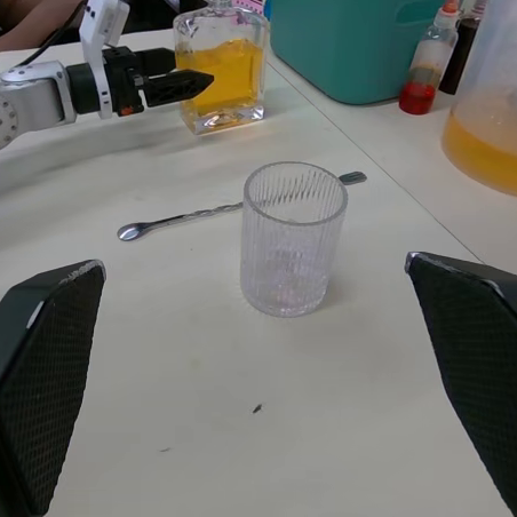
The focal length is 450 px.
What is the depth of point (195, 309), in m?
0.346
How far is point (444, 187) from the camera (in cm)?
45.7
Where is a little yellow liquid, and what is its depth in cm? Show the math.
Position in the image: (232, 62)
Edges: (217, 47), (229, 126)
Apparent size = √((229 - 217)² + (126 - 47)²) = 80 px
True size ≈ 9.2 cm
Distance from the camera = focal length × true size / apparent size = 450 × 9.2 / 80 = 51.8 cm
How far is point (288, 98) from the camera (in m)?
0.585
